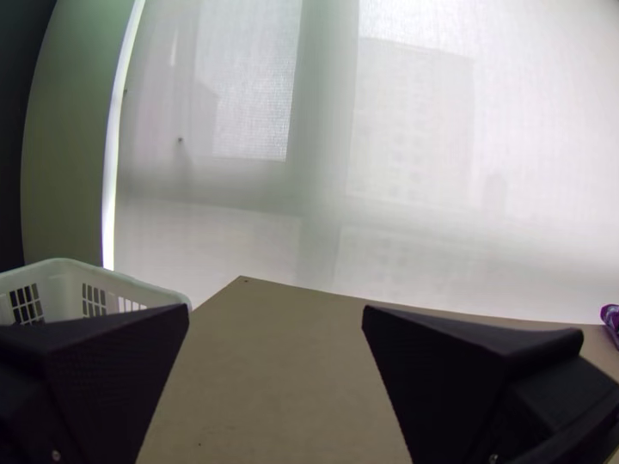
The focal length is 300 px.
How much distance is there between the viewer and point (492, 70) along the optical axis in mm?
487

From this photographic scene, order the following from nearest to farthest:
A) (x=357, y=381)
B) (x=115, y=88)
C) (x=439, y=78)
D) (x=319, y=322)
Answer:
1. (x=357, y=381)
2. (x=319, y=322)
3. (x=439, y=78)
4. (x=115, y=88)

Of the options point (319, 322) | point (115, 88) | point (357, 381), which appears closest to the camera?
point (357, 381)

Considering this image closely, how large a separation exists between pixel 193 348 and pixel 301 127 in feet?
1.453

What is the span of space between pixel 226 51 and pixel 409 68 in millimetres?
395

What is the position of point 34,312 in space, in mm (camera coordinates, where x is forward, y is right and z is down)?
(413, -583, 174)

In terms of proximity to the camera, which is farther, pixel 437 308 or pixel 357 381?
pixel 437 308

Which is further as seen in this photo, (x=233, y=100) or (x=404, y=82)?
(x=233, y=100)

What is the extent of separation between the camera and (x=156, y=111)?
0.597m

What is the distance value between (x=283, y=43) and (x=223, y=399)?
2.090 ft

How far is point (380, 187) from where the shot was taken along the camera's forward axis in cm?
56.0

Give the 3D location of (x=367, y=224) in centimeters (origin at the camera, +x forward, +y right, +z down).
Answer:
(57.2, 11.4, -1.4)

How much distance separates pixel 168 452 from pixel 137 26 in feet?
3.029

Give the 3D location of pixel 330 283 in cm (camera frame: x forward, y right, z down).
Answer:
(59.7, 4.4, 10.5)

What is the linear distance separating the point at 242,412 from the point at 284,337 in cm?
15.5

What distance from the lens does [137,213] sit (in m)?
0.640

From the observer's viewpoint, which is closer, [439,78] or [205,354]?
[205,354]

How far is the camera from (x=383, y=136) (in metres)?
0.545

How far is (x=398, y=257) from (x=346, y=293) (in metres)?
0.129

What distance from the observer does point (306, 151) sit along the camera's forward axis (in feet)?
1.864

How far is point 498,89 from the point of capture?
1.614 ft

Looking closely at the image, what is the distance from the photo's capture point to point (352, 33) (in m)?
0.518

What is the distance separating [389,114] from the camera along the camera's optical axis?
1.762ft
